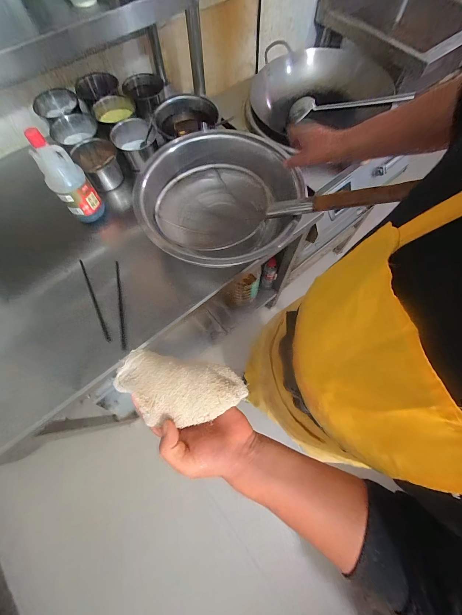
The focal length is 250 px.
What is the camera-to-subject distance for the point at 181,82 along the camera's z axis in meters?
0.925

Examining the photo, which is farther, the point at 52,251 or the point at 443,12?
the point at 443,12

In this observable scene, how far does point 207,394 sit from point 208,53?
48.87 inches

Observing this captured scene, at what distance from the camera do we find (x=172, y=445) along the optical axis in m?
0.260

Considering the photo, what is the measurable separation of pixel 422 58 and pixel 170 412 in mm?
1485

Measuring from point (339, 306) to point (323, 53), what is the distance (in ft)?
3.263

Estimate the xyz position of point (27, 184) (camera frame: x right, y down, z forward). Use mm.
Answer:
(-700, -424, 841)

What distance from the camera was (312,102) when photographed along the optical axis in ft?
2.580

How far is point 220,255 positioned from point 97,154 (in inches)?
18.55

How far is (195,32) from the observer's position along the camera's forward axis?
69.9 centimetres

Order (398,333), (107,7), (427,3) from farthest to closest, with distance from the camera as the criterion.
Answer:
(427,3)
(107,7)
(398,333)

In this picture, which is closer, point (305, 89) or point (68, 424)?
point (68, 424)

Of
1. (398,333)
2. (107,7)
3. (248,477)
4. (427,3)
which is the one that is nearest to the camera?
(398,333)

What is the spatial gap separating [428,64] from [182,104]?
3.135ft

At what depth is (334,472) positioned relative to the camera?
0.938 feet

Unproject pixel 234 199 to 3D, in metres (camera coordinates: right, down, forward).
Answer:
(0.011, -0.301, 0.683)

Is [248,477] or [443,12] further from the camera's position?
[443,12]

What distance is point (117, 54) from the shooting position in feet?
2.361

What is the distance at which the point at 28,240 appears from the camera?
99.0 centimetres

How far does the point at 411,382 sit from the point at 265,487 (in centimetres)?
19.4

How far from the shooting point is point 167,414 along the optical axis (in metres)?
0.282

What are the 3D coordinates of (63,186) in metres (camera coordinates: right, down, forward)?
(-0.383, -0.277, 0.561)

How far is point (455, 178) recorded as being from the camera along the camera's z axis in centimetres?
27.9
